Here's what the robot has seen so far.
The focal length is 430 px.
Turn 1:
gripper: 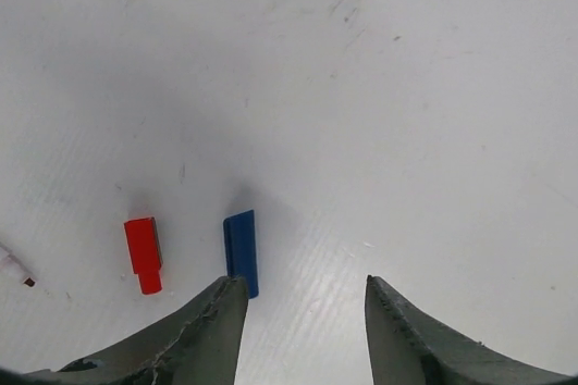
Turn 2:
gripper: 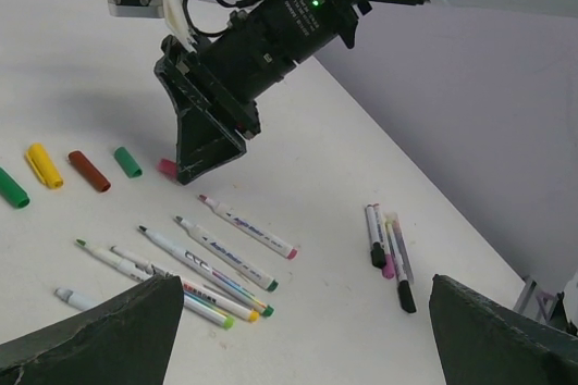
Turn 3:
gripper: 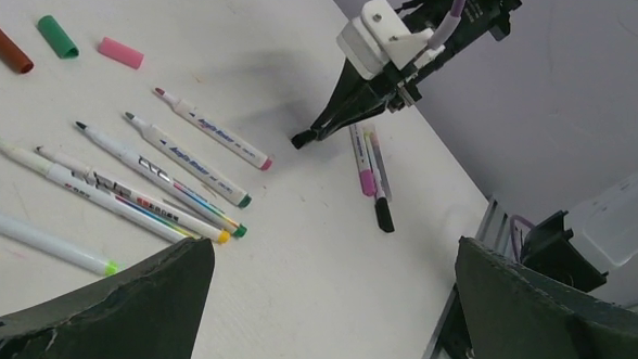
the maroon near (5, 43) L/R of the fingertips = left
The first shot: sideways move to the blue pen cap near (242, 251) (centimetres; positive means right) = -2.9
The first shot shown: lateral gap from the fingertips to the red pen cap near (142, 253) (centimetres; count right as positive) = -7.0
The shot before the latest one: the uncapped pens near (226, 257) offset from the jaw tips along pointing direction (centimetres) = 14.9
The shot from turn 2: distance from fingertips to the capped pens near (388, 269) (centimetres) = 37.7
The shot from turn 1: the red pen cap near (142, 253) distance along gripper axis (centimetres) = 2.9
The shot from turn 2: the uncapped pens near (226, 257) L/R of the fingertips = left
